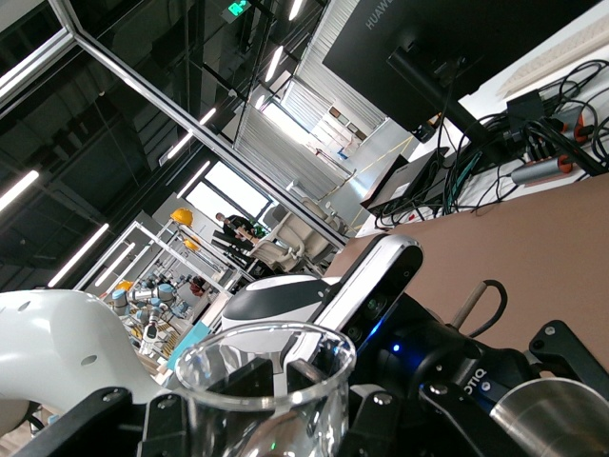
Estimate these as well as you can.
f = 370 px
how far away is the dark monitor located at column 447, row 37 from the camera in this shot
0.734 meters
The dark monitor located at column 447, row 37 to the spot at column 492, row 332, how far?
0.582 meters
Which is nearest the camera out of the spot at column 445, row 202 and the spot at column 417, row 256?
the spot at column 417, row 256
What's the camera-distance offset of the spot at column 479, row 49 beyond the spot at column 399, row 343?
0.520 meters
